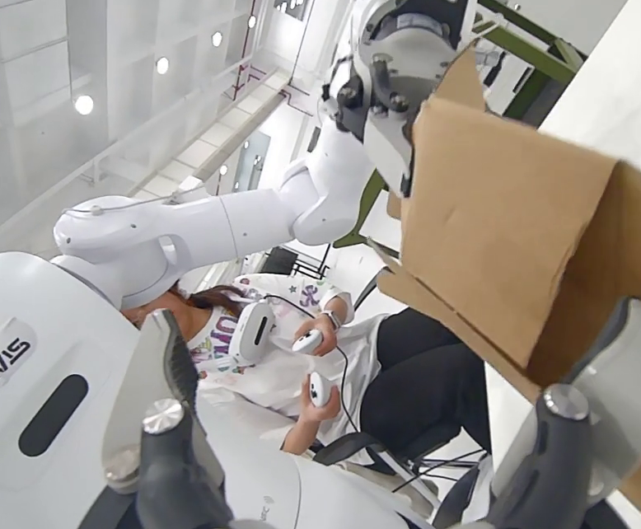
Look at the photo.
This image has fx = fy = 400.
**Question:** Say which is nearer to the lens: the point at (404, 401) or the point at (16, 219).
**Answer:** point at (404, 401)

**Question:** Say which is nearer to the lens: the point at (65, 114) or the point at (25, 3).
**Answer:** point at (25, 3)

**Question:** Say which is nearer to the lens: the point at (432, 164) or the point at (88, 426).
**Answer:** point at (432, 164)

